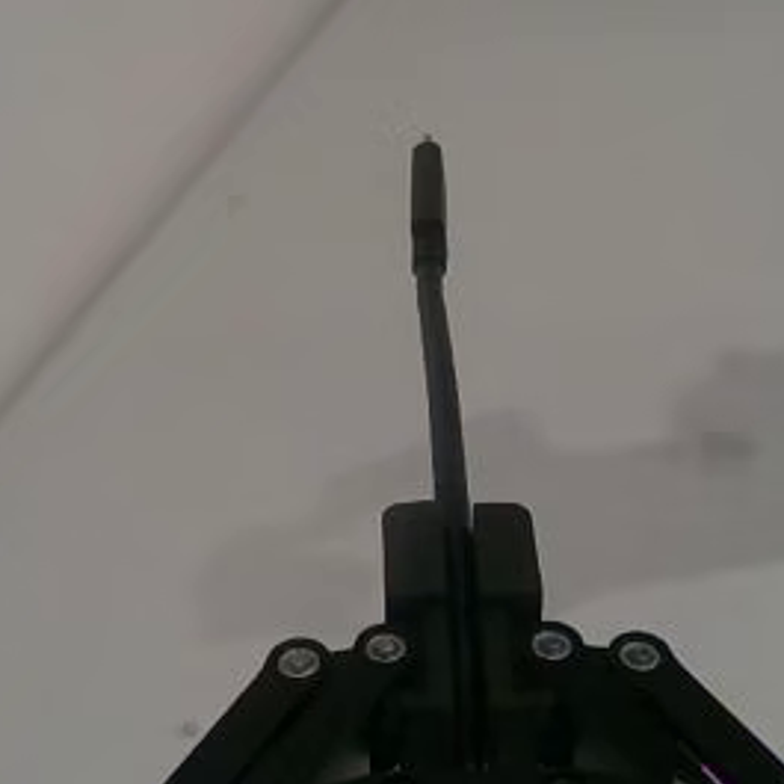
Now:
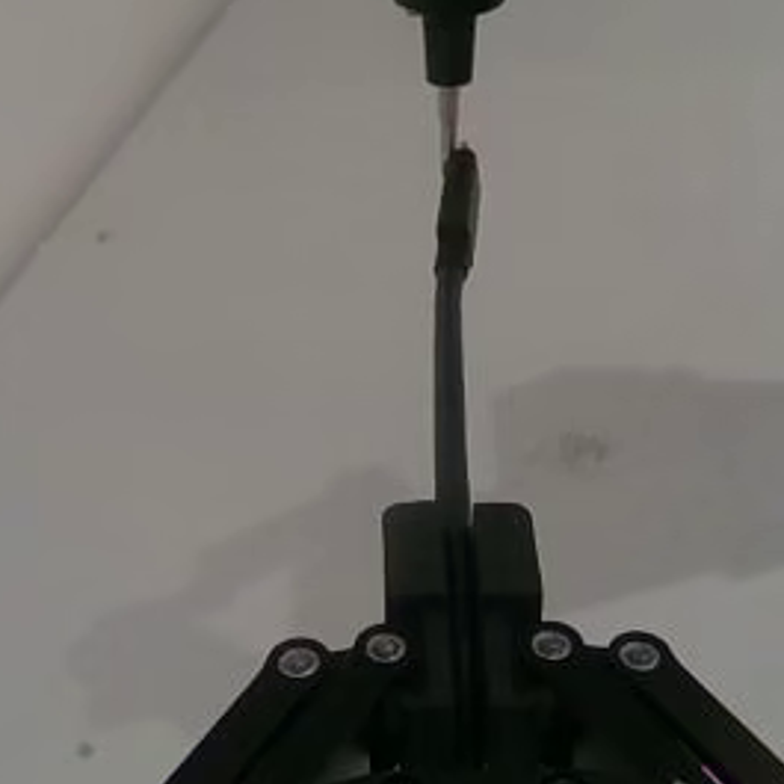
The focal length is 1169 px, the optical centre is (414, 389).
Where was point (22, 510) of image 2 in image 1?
[141, 477]
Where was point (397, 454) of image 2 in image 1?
[525, 440]
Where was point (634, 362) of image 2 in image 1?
out of view
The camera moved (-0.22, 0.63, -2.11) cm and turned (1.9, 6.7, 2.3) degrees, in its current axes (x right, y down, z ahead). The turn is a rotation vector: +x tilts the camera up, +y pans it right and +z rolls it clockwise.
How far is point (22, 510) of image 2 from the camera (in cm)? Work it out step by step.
Same point in image 1: (141, 477)
Lens distortion: small
With the camera's turn undone = (141, 477) rotated by (-1.9, -6.7, -2.3) degrees = (-4, 534)
Parallax in x = -4 - 22 = -26 px
Pixels from centre = -4 - 414 = -418 px
Depth = (focal length × move right - pixels from centre × move ahead) / parallax = (1169 × (-0.22) - (-418) × (-2.11)) / (-26) = (-257.18 - 881.98) / (-26) = -1139.16 / (-26) = 43.8 cm
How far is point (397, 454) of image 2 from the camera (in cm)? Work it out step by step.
Same point in image 1: (525, 440)
Lens distortion: small
With the camera's turn undone = (525, 440) rotated by (-1.9, -6.7, -2.3) degrees = (391, 477)
Parallax in y = 477 - 454 = 23 px
Pixels from centre = 477 - 389 = 88 px
Depth = (focal length × move down - pixels from centre × move ahead) / parallax = (1169 × 0.63 - 88 × (-2.11)) / 23 = (736.47 - (-185.68)) / 23 = 922.15 / 23 = 40.1 cm
